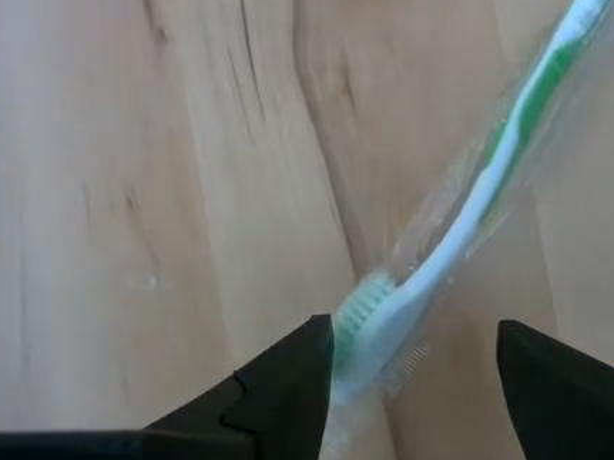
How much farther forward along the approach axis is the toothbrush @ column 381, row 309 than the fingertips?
Something like 0.4 inches.
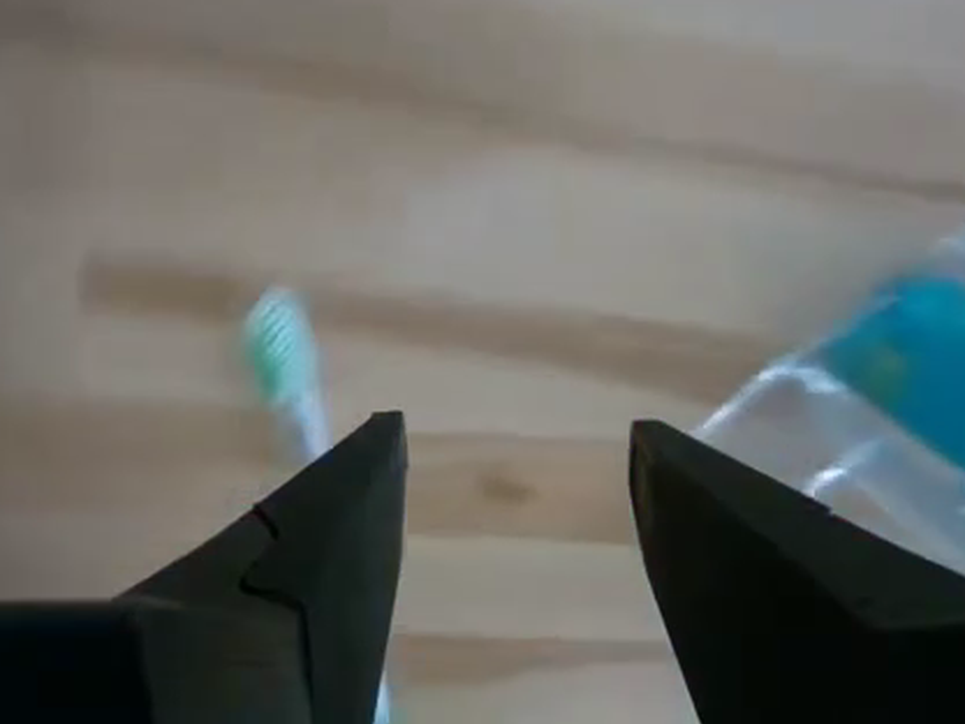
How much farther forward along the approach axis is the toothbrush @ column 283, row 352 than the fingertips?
Something like 4.5 inches.
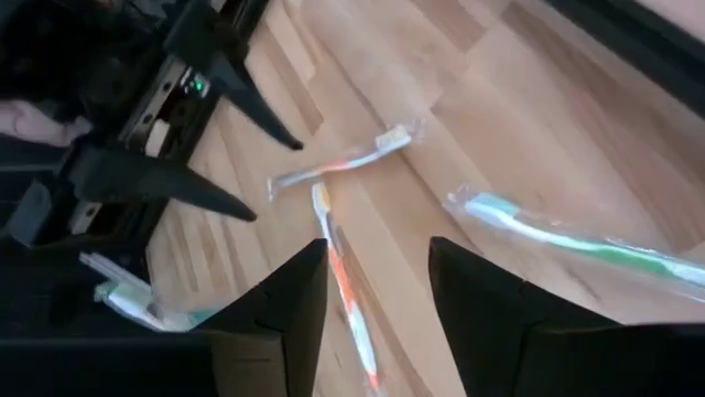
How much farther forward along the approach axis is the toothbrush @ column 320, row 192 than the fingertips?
Something like 9.2 inches.
